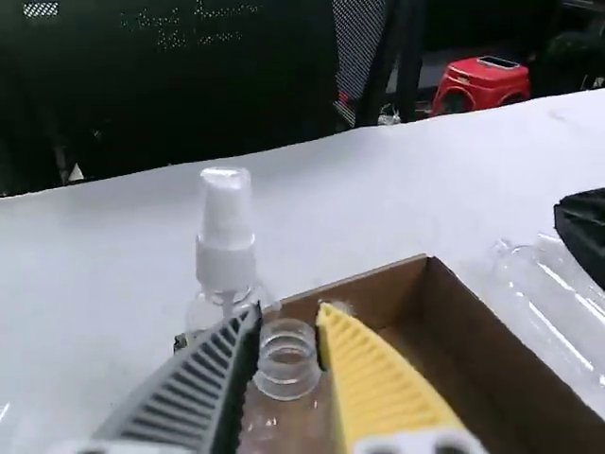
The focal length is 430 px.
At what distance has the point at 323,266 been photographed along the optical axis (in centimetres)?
31.6

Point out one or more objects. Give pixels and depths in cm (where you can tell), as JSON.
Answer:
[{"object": "uncapped bottle", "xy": [285, 361]}, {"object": "capped bottle", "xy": [225, 248], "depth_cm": 15.6}]

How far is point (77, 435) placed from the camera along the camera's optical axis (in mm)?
224

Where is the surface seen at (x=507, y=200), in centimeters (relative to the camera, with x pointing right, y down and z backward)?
(17.7, -2.4, -37.2)

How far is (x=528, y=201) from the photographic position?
0.369 metres

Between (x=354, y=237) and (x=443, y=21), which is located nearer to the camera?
(x=354, y=237)

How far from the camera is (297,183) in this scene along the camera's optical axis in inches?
15.85

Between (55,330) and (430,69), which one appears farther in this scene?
(430,69)

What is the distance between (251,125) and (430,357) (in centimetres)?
41.1

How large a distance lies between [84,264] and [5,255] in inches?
2.58

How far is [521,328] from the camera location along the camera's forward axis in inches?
10.66

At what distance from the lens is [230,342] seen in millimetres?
105

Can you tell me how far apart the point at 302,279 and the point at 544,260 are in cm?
17.8

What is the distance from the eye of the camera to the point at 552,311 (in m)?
0.281

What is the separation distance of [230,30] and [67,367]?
394 mm

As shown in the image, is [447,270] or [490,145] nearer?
[447,270]

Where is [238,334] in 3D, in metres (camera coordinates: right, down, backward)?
(-0.017, 0.027, -0.109)

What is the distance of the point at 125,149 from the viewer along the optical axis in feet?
1.813
